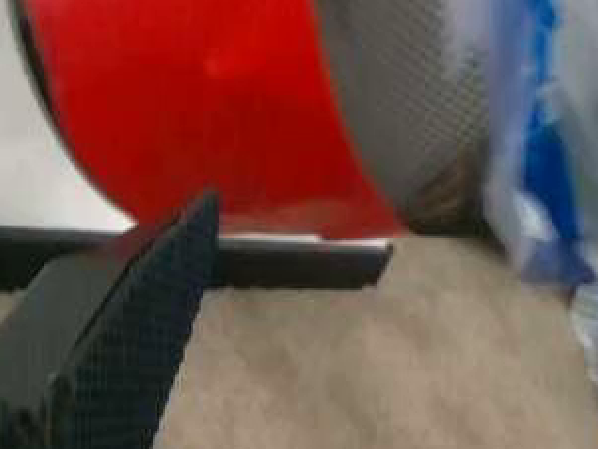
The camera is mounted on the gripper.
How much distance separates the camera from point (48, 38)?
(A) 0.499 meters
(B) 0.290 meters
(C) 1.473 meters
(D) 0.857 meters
B
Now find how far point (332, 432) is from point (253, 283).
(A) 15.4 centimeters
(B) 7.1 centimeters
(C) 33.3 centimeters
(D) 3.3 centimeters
A
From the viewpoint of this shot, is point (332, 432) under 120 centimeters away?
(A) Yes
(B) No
A
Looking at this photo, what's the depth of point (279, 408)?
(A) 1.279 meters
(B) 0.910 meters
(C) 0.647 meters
C
